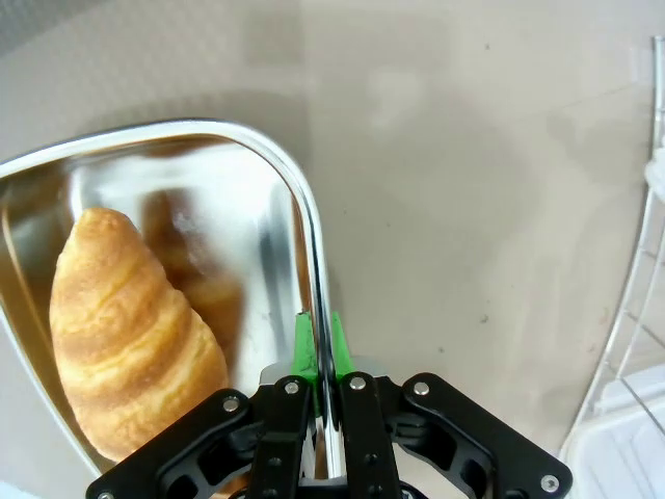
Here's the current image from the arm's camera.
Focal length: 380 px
Prompt: How far back from the lens is the surface at (362, 24)?
Response: approximately 4.9 inches

Prompt: the depth at the surface at (460, 211)?
Response: approximately 6.1 inches

Prompt: In the actual world, the surface at (227, 315) is how far from the surface at (283, 278)?
Response: approximately 1.4 inches

Prompt: How far into the scene is the surface at (477, 67), counting from the camera?
Response: approximately 5.1 inches

Prompt: Of the surface at (161, 337) and the surface at (283, 278), which one is farther from the camera?
Response: the surface at (283, 278)

Prompt: What's the camera's distance to the surface at (253, 312)?
Response: approximately 7.0 inches

Prompt: Given 10 inches, is the surface at (227, 315) nearer the camera than that?
Response: yes

